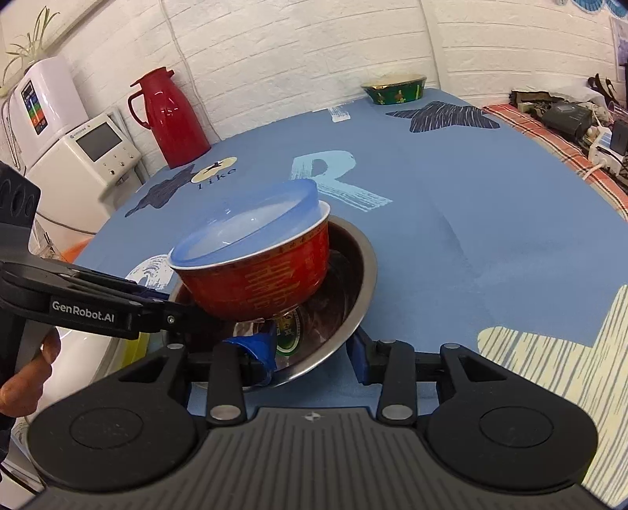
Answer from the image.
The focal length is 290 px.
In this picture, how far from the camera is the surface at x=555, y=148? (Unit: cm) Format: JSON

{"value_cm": 42.9}

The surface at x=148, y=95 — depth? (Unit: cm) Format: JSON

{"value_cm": 62.7}

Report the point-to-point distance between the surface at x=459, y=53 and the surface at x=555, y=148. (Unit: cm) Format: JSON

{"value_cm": 40.1}

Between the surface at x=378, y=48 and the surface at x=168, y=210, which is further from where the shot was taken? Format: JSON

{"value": "surface at x=378, y=48"}

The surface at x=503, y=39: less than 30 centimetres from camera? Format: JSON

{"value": false}

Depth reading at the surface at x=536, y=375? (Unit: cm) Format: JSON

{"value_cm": 12.0}

